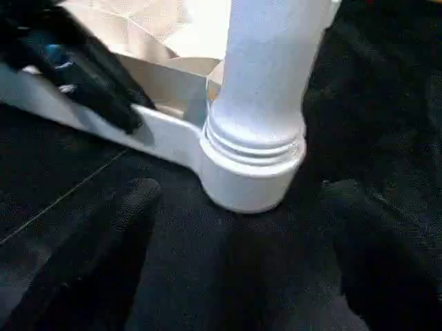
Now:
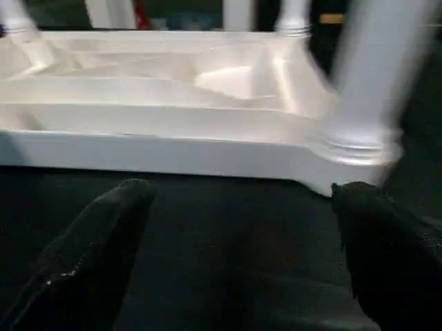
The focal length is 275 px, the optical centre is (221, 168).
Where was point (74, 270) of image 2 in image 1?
on the gripper
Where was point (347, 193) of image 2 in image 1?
on the gripper
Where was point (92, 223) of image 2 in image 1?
on the gripper
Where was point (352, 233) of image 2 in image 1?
on the gripper
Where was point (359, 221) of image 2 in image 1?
on the gripper
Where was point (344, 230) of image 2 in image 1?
on the gripper
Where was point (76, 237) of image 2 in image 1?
on the gripper
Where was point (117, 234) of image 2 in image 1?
on the gripper
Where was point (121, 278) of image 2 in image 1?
on the gripper
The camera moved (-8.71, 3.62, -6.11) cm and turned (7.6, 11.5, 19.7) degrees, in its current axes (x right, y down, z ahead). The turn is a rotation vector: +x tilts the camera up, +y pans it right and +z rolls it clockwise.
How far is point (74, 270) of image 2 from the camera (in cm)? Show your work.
In image 1: it moves with the camera, so can't triangulate
Depth by eye: about 5.6 cm
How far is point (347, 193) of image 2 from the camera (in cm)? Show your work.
In image 1: it moves with the camera, so can't triangulate
Depth by eye: about 8.9 cm
